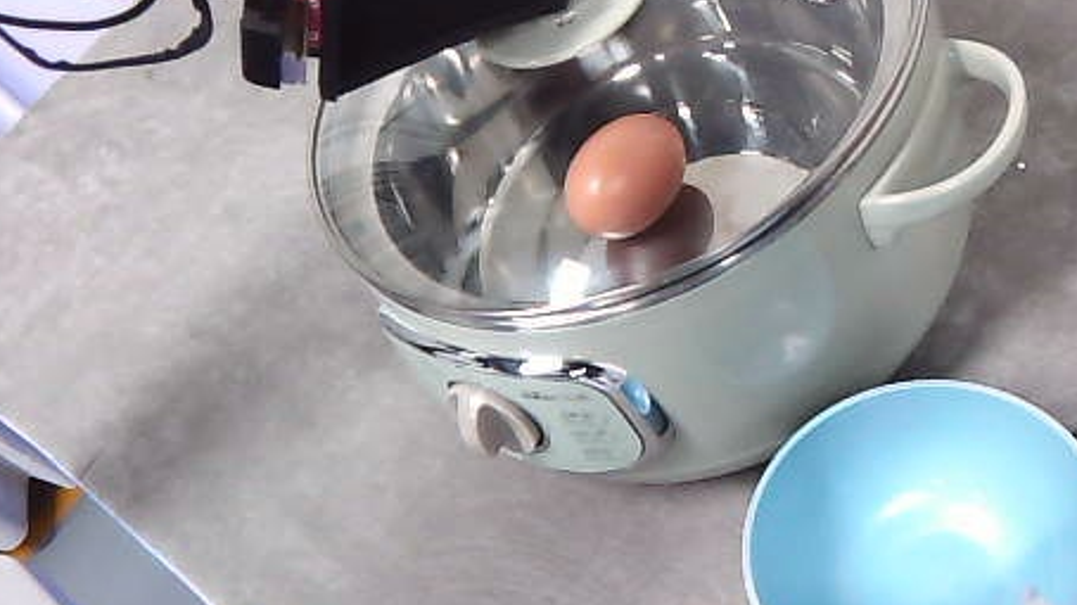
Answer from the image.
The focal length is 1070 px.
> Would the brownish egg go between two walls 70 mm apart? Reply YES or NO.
YES.
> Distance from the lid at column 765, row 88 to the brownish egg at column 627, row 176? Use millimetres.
90 mm.
